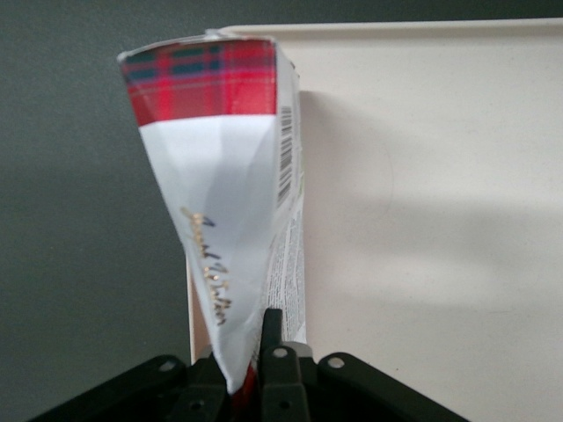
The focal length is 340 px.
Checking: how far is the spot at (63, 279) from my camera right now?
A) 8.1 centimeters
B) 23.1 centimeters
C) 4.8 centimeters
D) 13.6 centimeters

B) 23.1 centimeters

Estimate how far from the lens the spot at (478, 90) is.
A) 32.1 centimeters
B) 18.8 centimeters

B) 18.8 centimeters

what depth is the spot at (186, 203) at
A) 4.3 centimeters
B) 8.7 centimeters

B) 8.7 centimeters

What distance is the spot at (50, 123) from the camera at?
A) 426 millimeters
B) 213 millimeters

B) 213 millimeters

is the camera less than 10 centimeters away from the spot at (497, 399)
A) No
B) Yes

A) No

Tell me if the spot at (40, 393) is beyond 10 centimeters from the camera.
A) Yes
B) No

A) Yes

